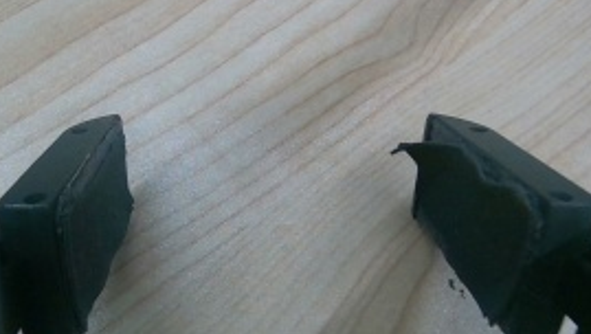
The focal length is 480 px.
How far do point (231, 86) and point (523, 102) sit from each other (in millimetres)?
76

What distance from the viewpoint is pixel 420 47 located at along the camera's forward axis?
0.135 metres

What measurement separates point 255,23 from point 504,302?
0.301ft

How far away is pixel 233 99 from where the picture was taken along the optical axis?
0.399ft

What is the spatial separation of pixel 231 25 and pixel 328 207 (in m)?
0.058

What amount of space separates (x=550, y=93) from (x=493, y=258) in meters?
0.072

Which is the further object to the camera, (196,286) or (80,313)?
(196,286)

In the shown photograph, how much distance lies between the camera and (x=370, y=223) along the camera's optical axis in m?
0.113

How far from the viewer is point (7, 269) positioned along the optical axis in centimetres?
6.5

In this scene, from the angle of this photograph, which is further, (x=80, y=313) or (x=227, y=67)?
(x=227, y=67)

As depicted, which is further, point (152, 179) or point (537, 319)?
point (152, 179)

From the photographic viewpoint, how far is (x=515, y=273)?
0.077 meters

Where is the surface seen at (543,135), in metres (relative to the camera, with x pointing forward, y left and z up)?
(0.128, -0.062, 0.008)

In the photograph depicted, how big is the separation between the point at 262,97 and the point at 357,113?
0.080ft

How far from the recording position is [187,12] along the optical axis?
13.1cm

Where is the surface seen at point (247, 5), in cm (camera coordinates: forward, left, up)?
(13.4, 1.4, 4.6)

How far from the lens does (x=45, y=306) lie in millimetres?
69

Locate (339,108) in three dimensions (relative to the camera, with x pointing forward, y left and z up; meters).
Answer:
(0.124, -0.011, 0.015)

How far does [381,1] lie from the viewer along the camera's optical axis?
14.0 cm

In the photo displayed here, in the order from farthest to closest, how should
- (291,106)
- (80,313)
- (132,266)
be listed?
(291,106) > (132,266) > (80,313)

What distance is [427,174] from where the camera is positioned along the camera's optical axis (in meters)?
0.097

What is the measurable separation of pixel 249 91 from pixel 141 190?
3.7cm

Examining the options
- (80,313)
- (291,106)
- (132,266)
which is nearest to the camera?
(80,313)
